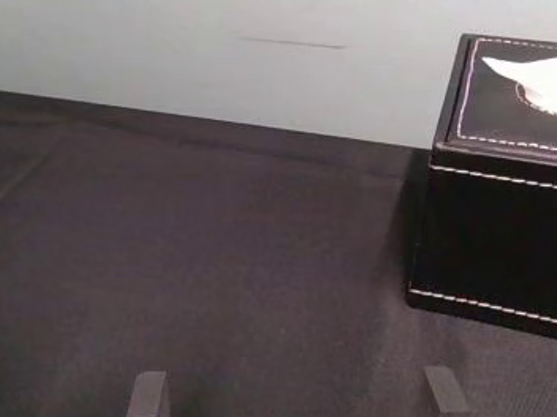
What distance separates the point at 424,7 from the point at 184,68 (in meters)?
0.298

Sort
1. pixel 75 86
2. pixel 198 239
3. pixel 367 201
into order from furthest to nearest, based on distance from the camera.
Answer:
pixel 75 86 → pixel 367 201 → pixel 198 239

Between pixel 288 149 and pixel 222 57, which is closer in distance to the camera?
pixel 288 149

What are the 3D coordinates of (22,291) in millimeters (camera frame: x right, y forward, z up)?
(-136, 328, -44)

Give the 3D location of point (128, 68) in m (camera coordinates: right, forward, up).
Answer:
(-0.193, 0.792, 0.181)

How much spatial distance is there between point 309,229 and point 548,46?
161mm

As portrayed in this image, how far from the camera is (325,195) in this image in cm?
39.4

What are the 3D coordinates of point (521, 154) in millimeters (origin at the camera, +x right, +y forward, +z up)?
(98, 255, 22)

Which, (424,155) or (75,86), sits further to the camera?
(75,86)

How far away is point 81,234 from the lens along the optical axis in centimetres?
36.4

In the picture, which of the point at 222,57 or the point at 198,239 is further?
the point at 222,57

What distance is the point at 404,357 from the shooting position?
293 millimetres

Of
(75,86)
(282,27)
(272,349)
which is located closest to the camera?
(272,349)

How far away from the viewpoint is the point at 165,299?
323mm

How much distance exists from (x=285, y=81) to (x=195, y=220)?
15.56 inches

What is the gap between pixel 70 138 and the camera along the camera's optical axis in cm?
45.2

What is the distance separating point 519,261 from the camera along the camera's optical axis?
0.926 feet

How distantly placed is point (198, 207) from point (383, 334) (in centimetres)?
14.2

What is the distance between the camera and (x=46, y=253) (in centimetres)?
35.2

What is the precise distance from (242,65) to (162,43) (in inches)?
4.18

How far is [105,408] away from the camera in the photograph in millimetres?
272

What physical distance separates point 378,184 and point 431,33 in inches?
12.21

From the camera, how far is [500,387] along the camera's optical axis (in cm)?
28.0
